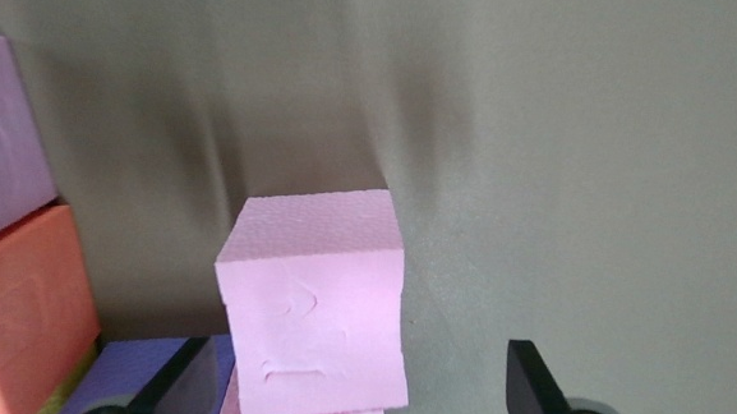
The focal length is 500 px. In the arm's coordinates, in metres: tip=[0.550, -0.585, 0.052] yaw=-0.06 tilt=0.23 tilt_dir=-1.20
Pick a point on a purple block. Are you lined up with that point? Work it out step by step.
Purple block: at (14, 174)
Where the gripper would land: (361, 367)
Error right in the picture: about -0.121 m
Error up in the picture: about 0.060 m
Picture right, in the arm's axes = (cos(yaw), sin(yaw)) = (cos(-0.06), sin(-0.06)) = (0.998, -0.060)
Picture up, in the arm's axes = (-sin(yaw), cos(yaw)) = (0.060, 0.998)
Move = error right * picture right + error up * picture up = -0.121 * (0.998, -0.060) + 0.060 * (0.060, 0.998) = (-0.117, 0.067) m
New position = tip + move = (0.550, -0.585) + (-0.117, 0.067) = (0.433, -0.518) m
Distance to move = sqrt((-0.117)^2 + 0.067^2) = 0.135 m
Lined up (within 0.02 m)? 0.135 >= 0.02, so no
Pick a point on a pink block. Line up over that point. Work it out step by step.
Pink block: at (309, 265)
Where the gripper would land: (361, 367)
Error right in the picture: about -0.014 m
Error up in the picture: about 0.038 m
Picture right, in the arm's axes = (cos(yaw), sin(yaw)) = (cos(-0.06), sin(-0.06)) = (0.998, -0.060)
Picture up, in the arm's axes = (-sin(yaw), cos(yaw)) = (0.060, 0.998)
Move = error right * picture right + error up * picture up = -0.014 * (0.998, -0.060) + 0.038 * (0.060, 0.998) = (-0.012, 0.039) m
New position = tip + move = (0.550, -0.585) + (-0.012, 0.039) = (0.538, -0.546) m
Distance to move = sqrt((-0.012)^2 + 0.039^2) = 0.041 m
Lined up before the move (within 0.02 m)? 0.041 >= 0.02, so no
